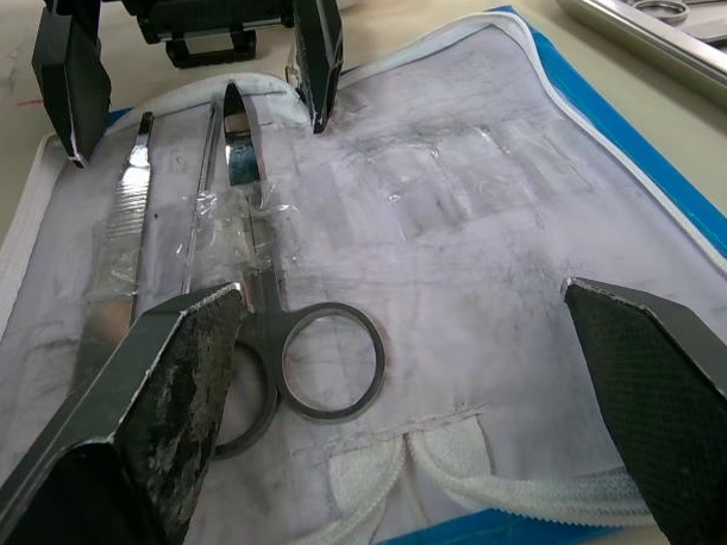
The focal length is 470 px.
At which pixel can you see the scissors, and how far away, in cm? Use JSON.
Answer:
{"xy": [289, 343], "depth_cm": 10.0}

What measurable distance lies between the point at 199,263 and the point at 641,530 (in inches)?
4.05

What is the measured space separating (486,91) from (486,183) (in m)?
0.053

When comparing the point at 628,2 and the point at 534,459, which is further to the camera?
the point at 628,2

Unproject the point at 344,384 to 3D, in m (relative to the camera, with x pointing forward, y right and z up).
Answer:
(0.094, -0.004, -0.022)

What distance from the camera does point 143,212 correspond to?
127 millimetres

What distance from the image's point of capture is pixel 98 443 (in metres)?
0.053

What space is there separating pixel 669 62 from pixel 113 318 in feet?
0.628

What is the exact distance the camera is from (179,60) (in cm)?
18.5

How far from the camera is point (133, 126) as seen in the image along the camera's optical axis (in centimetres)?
15.8

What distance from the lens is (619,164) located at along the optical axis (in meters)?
0.126

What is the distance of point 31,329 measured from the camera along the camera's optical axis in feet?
0.341

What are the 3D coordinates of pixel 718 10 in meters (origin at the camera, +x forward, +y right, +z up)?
(0.190, 0.146, 0.108)

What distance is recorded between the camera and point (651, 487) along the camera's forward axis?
0.071 metres

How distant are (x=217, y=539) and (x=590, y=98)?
157 mm

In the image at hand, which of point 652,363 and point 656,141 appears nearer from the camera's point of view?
point 652,363

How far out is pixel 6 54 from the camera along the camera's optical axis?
0.676ft

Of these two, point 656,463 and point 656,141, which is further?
point 656,141
